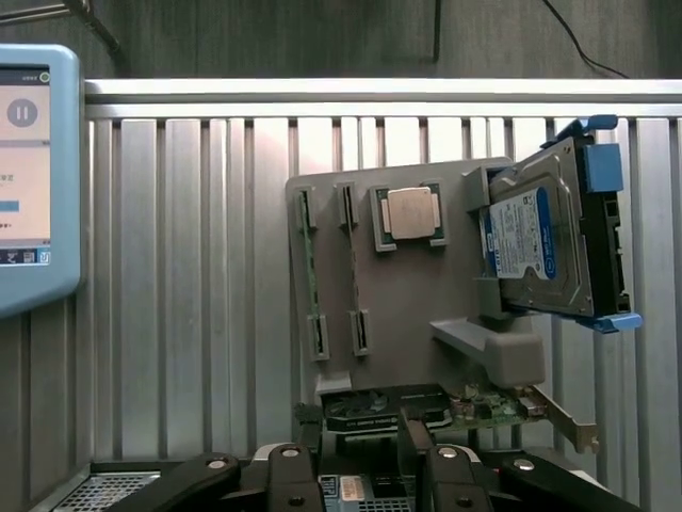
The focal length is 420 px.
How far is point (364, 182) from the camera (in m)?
0.375
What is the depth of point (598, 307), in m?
0.228
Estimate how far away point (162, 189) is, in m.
0.377
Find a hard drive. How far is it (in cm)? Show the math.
Pixel: (550, 221)
Opposite edges: (547, 149), (558, 313)
Apparent size = √((558 - 547)² + (313 - 149)²) = 164 px
Real size ≈ 10.2 cm
Depth = focal length · real size / apparent size = 420 · 10.2 / 164 = 26.1 cm
